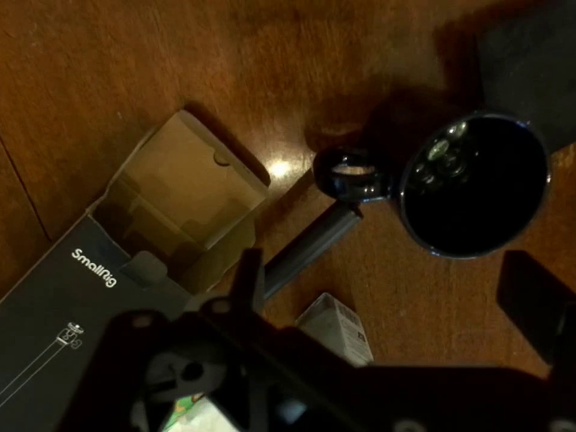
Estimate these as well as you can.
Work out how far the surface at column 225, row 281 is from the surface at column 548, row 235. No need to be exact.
Approx. 0.26 m
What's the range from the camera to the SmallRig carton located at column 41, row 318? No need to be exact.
Approx. 0.27 m
